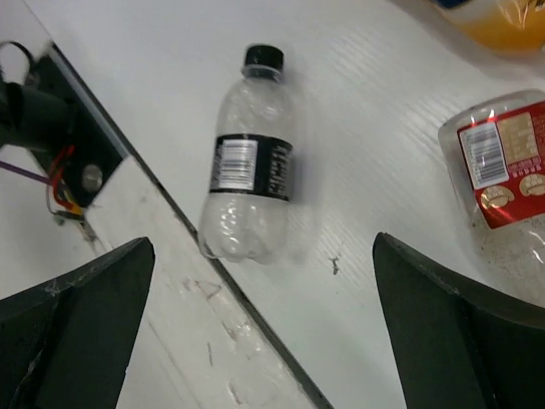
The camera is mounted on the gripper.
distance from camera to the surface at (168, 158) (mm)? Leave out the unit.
365
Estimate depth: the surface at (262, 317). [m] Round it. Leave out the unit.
0.31
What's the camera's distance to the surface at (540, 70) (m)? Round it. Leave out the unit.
0.23
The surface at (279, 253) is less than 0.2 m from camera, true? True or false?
false
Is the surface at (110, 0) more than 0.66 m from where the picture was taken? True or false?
false
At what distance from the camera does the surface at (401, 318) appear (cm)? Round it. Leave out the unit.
12
